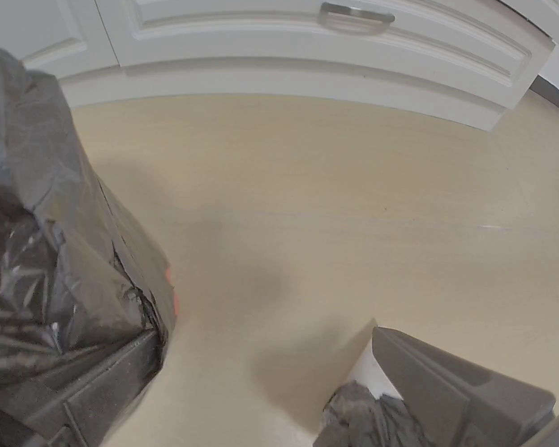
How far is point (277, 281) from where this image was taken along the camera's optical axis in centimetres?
24.7

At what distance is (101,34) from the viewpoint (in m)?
0.249

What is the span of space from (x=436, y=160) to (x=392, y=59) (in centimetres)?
18.4

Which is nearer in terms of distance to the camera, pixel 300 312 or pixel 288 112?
pixel 300 312

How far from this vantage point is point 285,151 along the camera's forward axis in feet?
1.098

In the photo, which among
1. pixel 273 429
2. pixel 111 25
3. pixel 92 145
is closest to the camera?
pixel 273 429

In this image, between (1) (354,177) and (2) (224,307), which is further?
(1) (354,177)

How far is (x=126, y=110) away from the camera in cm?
37.1

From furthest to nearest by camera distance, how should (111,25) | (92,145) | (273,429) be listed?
(92,145), (111,25), (273,429)

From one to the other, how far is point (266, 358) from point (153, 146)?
339 mm

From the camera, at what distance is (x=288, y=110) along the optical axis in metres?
0.380

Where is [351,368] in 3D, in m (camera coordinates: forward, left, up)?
(0.209, -0.074, -0.146)

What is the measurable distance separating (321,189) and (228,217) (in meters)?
0.127

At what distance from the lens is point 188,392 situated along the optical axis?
187mm

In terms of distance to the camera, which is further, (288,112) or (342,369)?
(288,112)

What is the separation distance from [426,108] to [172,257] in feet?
1.711

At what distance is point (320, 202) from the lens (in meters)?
0.297

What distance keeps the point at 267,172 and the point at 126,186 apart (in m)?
0.204

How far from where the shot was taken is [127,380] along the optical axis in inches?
2.44

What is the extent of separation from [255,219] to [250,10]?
0.300m

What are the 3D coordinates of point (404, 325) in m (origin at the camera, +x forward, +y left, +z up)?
(0.231, -0.140, -0.113)

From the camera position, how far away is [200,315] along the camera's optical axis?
0.734 feet

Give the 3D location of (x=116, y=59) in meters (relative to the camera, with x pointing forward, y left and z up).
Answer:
(0.296, 0.285, 0.292)
